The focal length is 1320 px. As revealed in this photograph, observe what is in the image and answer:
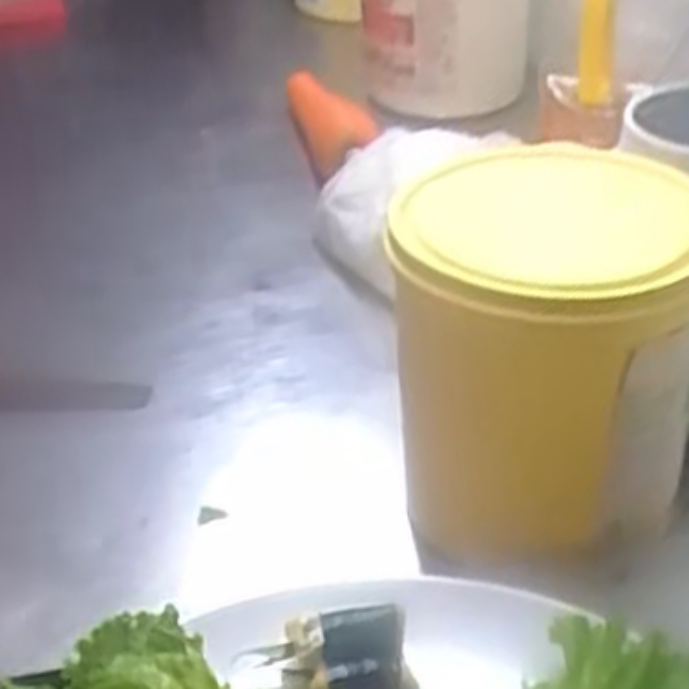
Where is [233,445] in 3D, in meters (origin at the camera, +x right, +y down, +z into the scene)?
(-0.075, 0.068, 0.889)

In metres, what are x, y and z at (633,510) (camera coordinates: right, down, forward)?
(0.163, 0.094, 0.736)

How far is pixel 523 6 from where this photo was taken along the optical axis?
1.283m

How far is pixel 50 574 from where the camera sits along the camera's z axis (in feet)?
2.586

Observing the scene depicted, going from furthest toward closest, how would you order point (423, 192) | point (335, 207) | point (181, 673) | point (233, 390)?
point (335, 207)
point (233, 390)
point (423, 192)
point (181, 673)

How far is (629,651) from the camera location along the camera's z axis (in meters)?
0.590

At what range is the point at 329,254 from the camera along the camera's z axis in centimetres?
107.8

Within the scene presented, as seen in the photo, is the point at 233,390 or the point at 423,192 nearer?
the point at 423,192

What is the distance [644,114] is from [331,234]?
1.055 feet

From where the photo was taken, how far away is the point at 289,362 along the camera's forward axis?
0.955m

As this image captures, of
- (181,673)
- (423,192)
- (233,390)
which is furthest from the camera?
(233,390)

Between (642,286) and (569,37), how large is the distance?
1.551 ft

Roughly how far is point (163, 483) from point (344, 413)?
0.135m

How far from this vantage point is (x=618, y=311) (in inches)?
25.27

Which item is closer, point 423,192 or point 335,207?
point 423,192

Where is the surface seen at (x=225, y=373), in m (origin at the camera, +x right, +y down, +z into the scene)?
(-0.083, 0.021, 0.935)

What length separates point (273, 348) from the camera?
0.966m

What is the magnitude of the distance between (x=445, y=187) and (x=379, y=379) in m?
0.199

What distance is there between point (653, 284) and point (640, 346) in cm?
3.1

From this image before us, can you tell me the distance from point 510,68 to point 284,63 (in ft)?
1.277

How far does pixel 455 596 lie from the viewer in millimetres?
632

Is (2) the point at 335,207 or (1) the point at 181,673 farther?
(2) the point at 335,207

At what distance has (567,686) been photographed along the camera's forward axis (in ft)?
1.926
